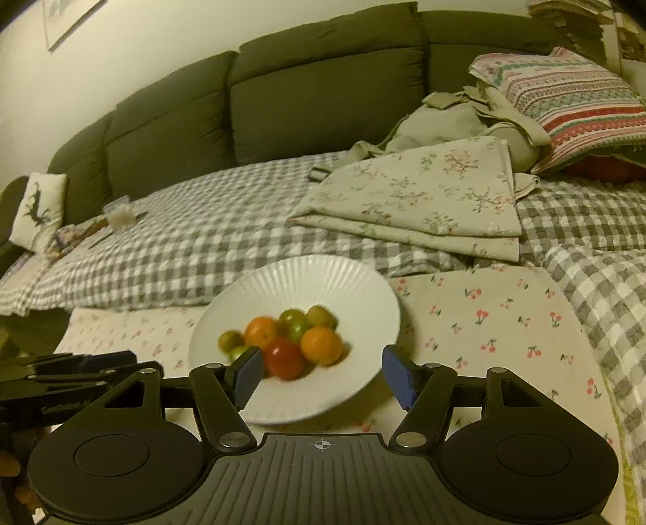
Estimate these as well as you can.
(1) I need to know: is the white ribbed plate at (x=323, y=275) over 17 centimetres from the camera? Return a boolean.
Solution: True
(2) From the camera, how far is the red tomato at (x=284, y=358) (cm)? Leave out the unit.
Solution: 25.5
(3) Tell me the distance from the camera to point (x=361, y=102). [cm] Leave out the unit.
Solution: 66.4
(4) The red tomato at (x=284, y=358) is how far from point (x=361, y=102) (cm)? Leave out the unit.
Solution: 66.9
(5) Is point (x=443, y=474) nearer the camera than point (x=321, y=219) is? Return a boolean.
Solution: True
